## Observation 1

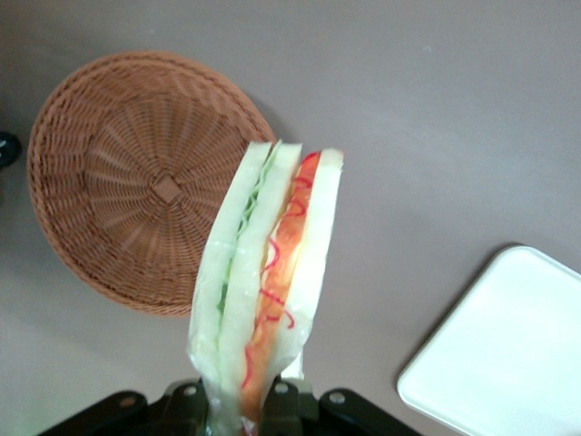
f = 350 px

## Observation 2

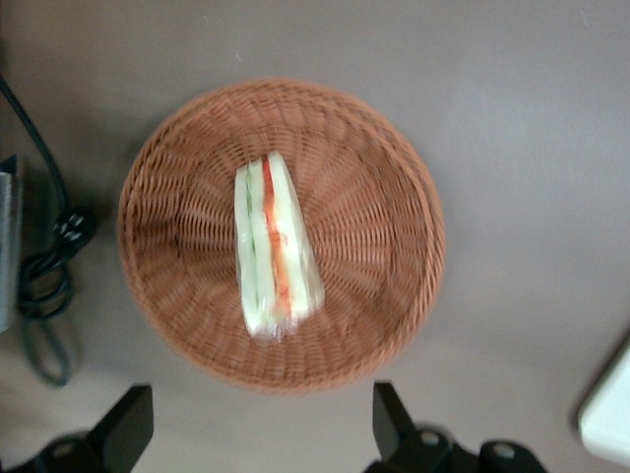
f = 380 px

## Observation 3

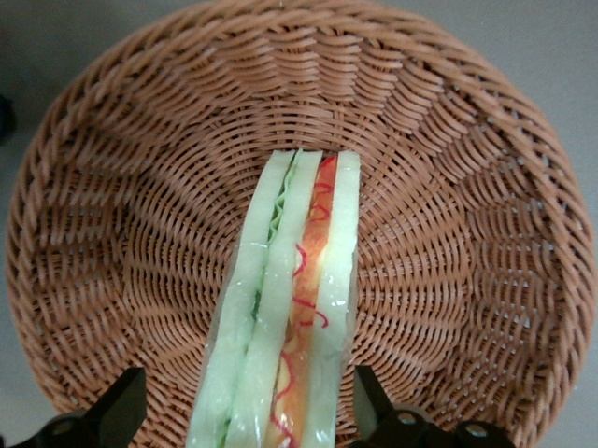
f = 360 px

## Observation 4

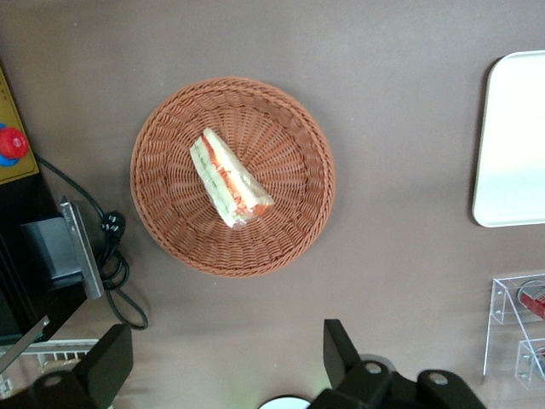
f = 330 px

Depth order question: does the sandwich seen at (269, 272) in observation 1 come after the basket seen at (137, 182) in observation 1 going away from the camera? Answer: nope
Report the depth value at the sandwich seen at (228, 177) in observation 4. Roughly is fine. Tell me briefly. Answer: About 430 mm.
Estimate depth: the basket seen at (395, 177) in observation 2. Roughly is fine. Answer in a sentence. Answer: I'd say 334 mm.
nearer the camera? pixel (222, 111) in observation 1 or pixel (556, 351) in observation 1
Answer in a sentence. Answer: Pixel (222, 111) in observation 1 is closest.
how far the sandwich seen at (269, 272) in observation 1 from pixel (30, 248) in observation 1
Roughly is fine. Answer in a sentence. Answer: It comes to 486 mm.
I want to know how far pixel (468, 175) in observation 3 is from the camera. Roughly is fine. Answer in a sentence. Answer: The camera is 187 mm from pixel (468, 175) in observation 3.
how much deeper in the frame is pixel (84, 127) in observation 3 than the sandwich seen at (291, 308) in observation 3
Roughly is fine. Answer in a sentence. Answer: It's 27 mm farther away.
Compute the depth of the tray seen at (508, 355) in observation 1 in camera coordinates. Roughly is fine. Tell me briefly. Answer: Looks like 458 mm.
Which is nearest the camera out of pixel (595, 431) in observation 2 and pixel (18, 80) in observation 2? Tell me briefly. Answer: Looks like pixel (18, 80) in observation 2.
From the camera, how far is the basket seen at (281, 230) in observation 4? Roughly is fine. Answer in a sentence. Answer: I'd say 534 mm.
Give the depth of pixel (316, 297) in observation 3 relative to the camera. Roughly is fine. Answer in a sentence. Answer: Pixel (316, 297) in observation 3 sits about 142 mm away.
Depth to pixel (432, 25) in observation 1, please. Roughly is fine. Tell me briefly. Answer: Around 365 mm.
